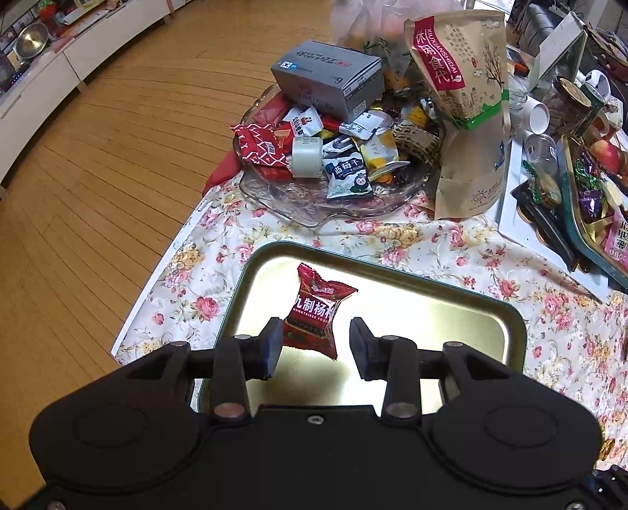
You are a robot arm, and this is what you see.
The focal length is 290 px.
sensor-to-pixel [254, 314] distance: 28.2 centimeters.
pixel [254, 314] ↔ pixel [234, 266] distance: 5.3 centimeters.
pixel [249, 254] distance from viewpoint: 30.0 centimeters.
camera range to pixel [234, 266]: 29.4 centimeters.
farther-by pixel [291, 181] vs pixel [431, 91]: 9.6 centimeters.
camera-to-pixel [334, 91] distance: 28.3 centimeters.
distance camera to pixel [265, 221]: 30.6 centimeters.
